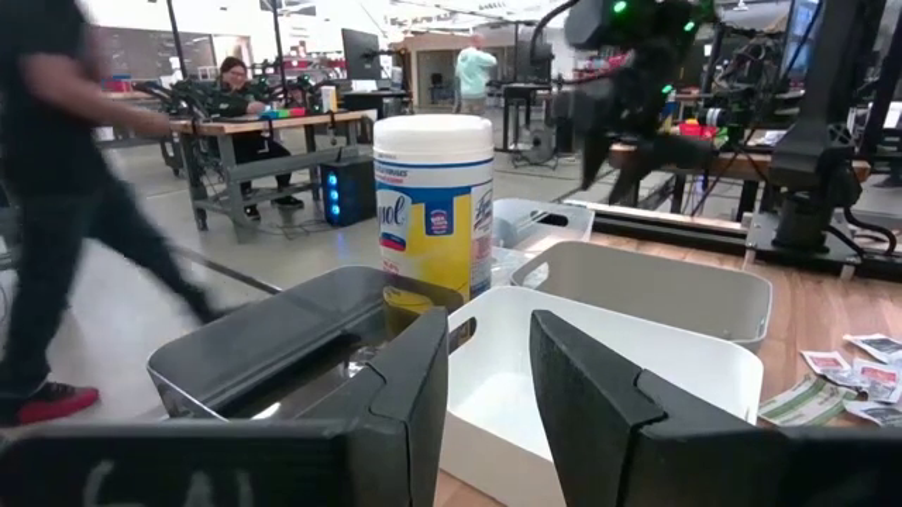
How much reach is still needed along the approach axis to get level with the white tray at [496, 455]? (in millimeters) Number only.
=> 111
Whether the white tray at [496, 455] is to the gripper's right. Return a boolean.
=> true
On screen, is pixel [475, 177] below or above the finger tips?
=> above
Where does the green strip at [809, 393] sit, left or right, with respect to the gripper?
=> right
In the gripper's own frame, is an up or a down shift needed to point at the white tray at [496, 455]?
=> down
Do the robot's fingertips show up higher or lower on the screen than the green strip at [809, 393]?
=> higher
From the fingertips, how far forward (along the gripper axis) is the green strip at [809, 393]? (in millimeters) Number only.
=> 214
